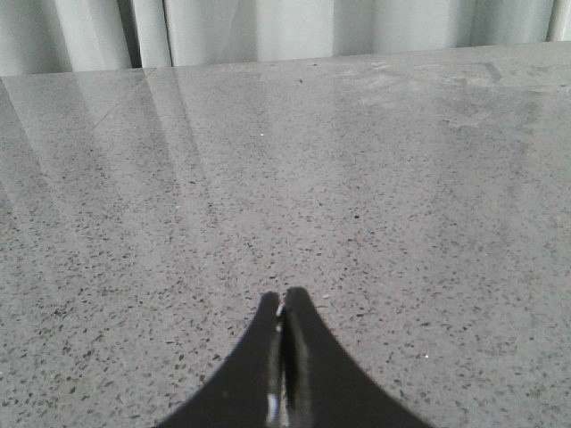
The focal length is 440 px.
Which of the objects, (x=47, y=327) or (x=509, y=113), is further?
(x=509, y=113)

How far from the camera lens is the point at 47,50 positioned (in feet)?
2.181

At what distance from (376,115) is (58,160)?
0.952 feet

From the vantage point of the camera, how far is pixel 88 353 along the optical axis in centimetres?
19.6

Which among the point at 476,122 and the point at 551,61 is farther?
the point at 551,61

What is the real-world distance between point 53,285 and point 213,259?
85mm

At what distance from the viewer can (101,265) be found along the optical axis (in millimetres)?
249

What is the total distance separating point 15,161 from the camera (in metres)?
0.383

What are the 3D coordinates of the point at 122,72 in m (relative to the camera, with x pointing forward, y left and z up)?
(0.627, 0.226, 0.186)

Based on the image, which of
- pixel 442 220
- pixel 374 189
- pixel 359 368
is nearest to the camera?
pixel 359 368

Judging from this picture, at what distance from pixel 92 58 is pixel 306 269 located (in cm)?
55.6

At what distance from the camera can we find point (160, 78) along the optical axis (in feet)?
1.936

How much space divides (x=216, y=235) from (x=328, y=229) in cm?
6.8

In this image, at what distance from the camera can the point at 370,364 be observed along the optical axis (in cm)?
18.1

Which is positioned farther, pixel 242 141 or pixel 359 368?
pixel 242 141

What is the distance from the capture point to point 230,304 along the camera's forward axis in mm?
216

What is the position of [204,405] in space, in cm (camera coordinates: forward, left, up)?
(6.6, 1.2, -3.0)

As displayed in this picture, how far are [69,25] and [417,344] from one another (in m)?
0.642

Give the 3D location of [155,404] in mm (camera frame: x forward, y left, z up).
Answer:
(172, 49, -78)

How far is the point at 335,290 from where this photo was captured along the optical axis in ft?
0.721

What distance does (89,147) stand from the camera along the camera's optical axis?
40.1 centimetres

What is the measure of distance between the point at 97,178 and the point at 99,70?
369 mm

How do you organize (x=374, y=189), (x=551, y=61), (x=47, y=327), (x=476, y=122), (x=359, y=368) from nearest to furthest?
(x=359, y=368) → (x=47, y=327) → (x=374, y=189) → (x=476, y=122) → (x=551, y=61)
